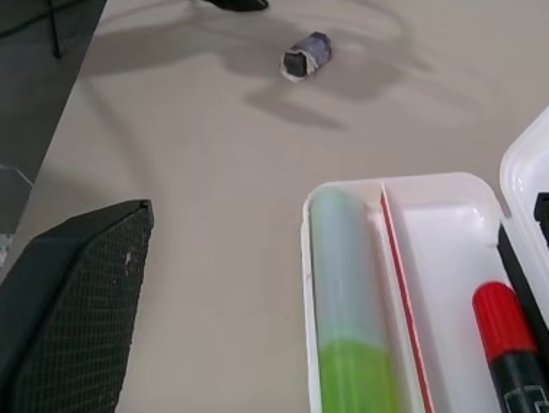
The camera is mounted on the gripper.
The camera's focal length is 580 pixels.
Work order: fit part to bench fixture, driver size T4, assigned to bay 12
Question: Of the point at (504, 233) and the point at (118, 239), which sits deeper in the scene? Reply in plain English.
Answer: The point at (504, 233) is the more distant one.

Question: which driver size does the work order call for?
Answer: T4

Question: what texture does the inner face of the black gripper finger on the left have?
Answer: It has a fine grid of small raised or recessed squares.

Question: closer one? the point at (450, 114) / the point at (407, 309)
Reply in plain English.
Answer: That would be the point at (407, 309).

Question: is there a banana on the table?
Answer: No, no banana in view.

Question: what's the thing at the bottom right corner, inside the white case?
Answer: It looks like a marker or tube with a red top and a black lower part.

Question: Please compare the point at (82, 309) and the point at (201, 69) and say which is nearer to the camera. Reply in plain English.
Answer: Closer: the point at (82, 309)

